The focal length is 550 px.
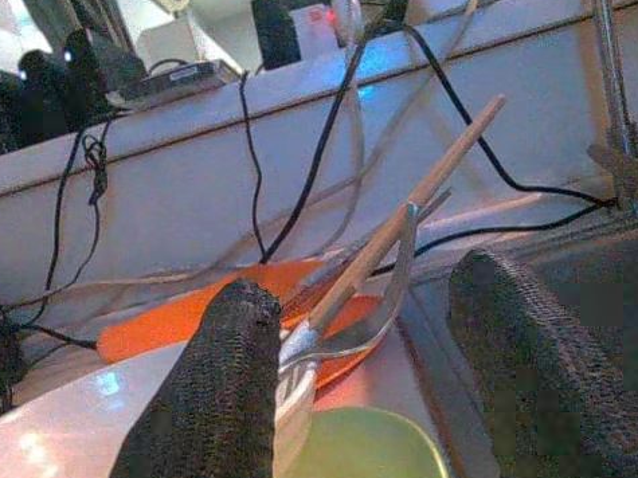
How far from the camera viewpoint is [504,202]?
1.852 feet

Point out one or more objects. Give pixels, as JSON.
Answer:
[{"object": "metal fork", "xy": [363, 322]}]

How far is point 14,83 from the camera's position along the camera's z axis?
636mm

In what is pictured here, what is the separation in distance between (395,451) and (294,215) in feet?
1.031

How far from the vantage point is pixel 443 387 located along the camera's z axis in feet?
0.979

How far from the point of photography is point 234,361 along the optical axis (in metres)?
0.076

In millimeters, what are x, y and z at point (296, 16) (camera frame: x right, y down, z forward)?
(-25, -240, 599)

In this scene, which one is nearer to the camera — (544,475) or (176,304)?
(544,475)

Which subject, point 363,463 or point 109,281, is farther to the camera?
point 109,281

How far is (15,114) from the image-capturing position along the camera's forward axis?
63.5 centimetres

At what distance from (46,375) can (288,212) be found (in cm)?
30.3

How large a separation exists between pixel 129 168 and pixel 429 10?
34.1 centimetres

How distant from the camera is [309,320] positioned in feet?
0.740

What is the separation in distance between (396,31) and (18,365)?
521 millimetres

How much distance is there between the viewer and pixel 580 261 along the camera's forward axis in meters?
0.482

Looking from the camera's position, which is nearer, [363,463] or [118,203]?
[363,463]

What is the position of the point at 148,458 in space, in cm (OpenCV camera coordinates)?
(-2.0, 2.6, 6.2)

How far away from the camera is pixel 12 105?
0.634 m
